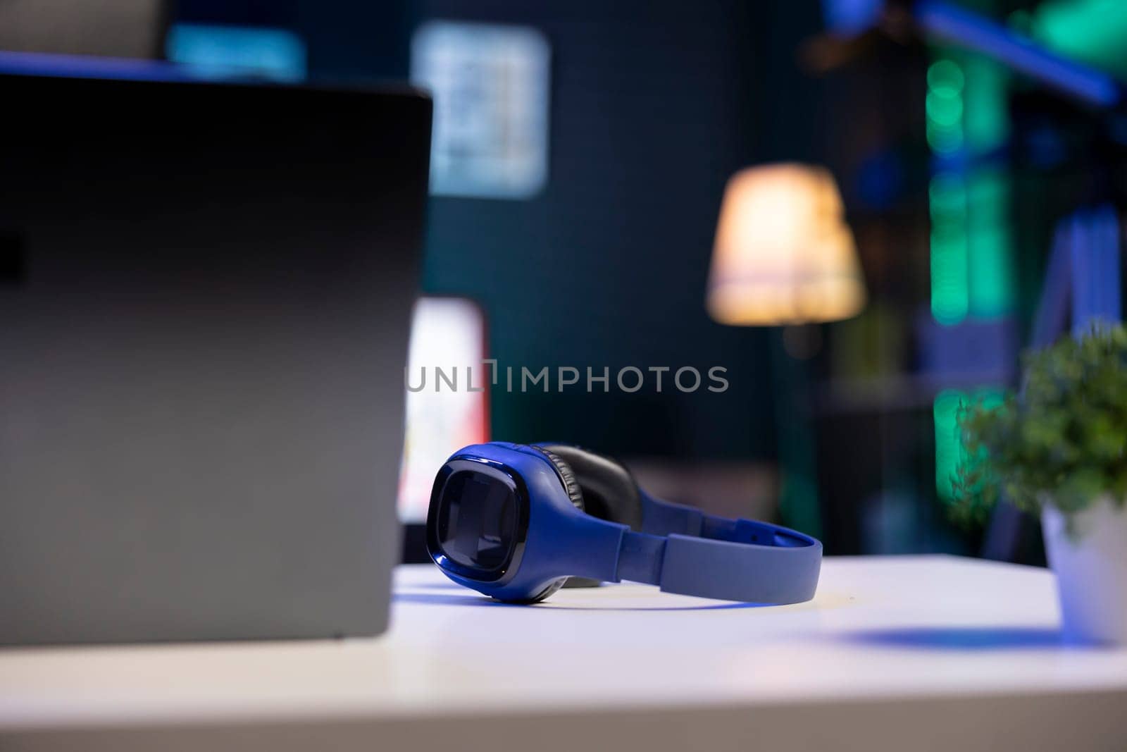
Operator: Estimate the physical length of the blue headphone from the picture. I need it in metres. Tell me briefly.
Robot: The length of the blue headphone is about 0.178 m.
